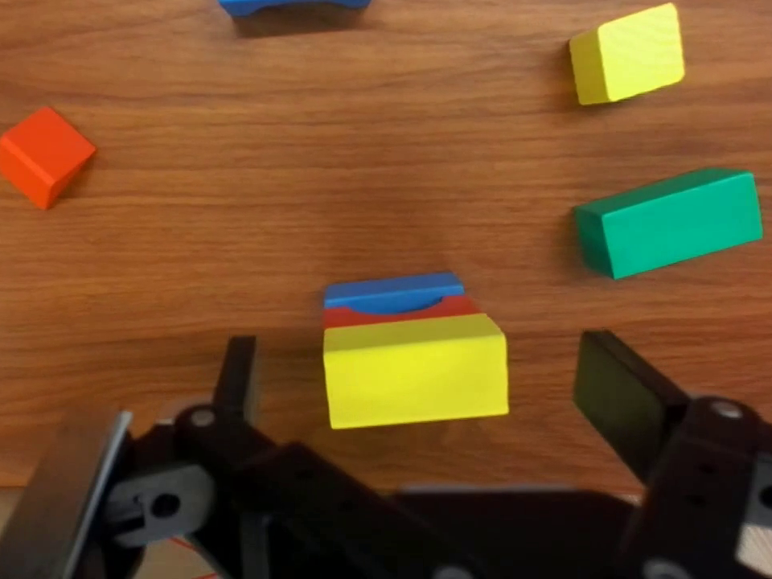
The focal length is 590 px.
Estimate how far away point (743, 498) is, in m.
0.085
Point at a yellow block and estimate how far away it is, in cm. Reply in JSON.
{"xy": [416, 381], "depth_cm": 19.3}
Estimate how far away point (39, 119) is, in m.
0.260
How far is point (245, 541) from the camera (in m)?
0.096
